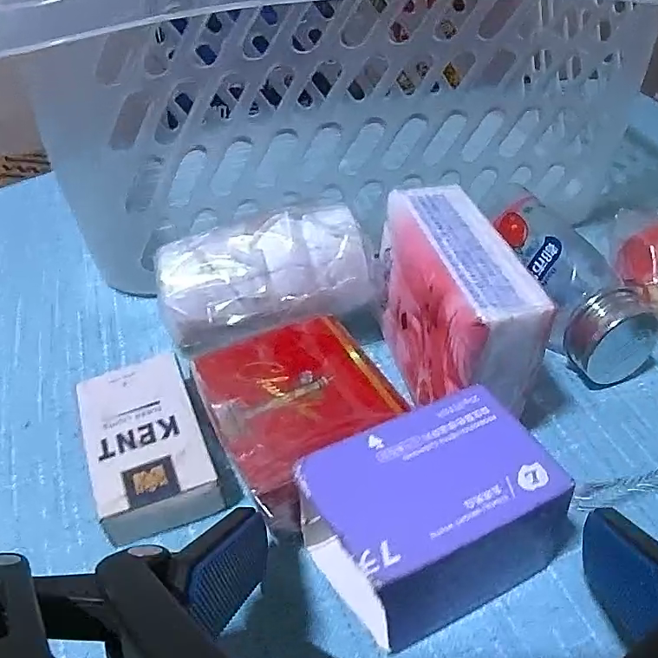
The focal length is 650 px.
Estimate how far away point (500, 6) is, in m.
0.198
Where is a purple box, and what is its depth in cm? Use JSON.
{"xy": [433, 503], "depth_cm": 14.0}
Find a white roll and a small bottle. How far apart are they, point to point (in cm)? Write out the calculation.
White roll: at (268, 269), depth: about 20.3 cm
Small bottle: at (563, 269), depth: about 22.1 cm
Difference across the image: about 9.9 cm
Depth difference = 22.1 - 20.3 = 1.8 cm
Total distance = sqrt(difference across the image^2 + depth difference^2) = sqrt(9.9^2 + 1.8^2) = 10.1 cm
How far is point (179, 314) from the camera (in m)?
0.197
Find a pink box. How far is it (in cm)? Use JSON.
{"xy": [467, 303], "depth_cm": 16.8}
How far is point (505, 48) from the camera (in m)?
0.215
